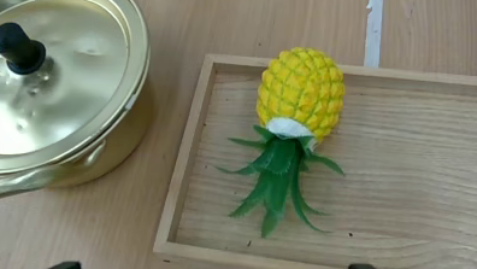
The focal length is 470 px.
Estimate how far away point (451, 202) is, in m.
0.32
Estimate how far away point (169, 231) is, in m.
0.31
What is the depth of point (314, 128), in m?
0.30
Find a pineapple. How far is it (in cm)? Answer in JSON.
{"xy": [299, 105], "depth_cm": 29.7}
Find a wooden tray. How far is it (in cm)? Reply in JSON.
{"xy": [449, 200], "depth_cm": 31.7}
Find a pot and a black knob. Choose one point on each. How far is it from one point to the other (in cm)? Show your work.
Pot: pixel (53, 122), depth ≈ 30.1 cm
Black knob: pixel (23, 53), depth ≈ 30.4 cm
Gap in the image plane ≈ 5.0 cm
Depth gap = 30.4 - 30.1 = 0.3 cm
Total distance = sqrt(gap in the image plane^2 + depth gap^2) = sqrt(5.0^2 + 0.3^2) = 5.0 cm
